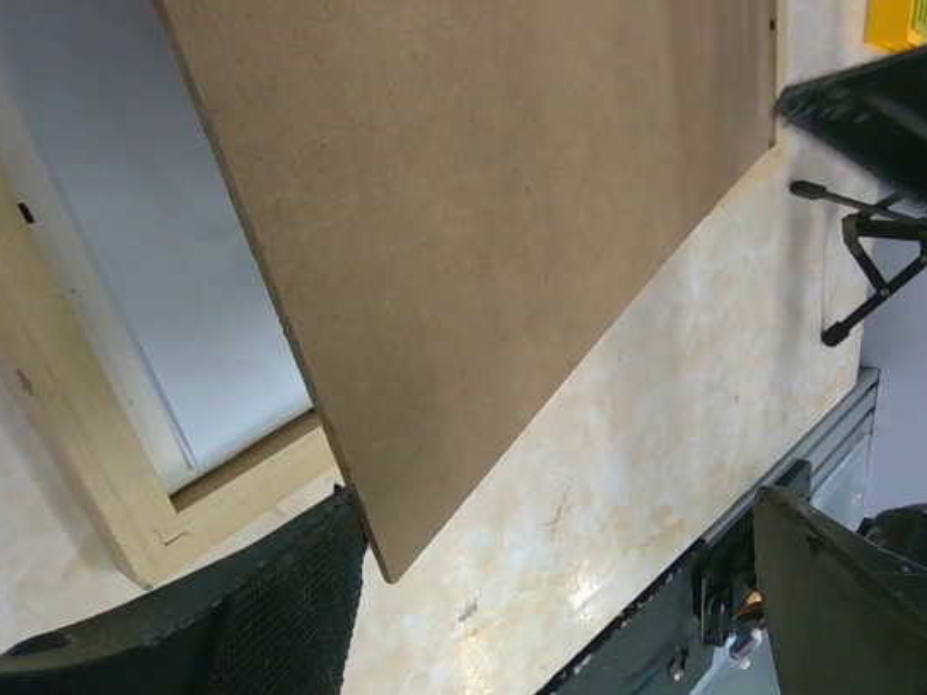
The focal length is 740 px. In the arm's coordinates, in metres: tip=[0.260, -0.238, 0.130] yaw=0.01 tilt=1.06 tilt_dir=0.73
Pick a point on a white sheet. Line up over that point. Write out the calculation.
White sheet: pixel (134, 256)
Spot straight below the gripper: (443, 471)
Offset right in the picture ~ -0.027 m
Offset up in the picture ~ 0.047 m
Picture right, in the arm's axes = (cos(yaw), sin(yaw)) = (cos(0.01), sin(0.01)) = (1.000, 0.010)
Picture up, in the arm's axes = (-sin(yaw), cos(yaw)) = (-0.010, 1.000)
Move = offset right * picture right + offset up * picture up = -0.027 * (1.000, 0.010) + 0.047 * (-0.010, 1.000) = (-0.027, 0.047) m
Target = tip + move = (0.260, -0.238) + (-0.027, 0.047) = (0.233, -0.191) m
Length of the move = sqrt((-0.027)**2 + 0.047**2) = 0.054 m
Lined up to begin with (within 0.02 m)? 0.054 >= 0.02, so no
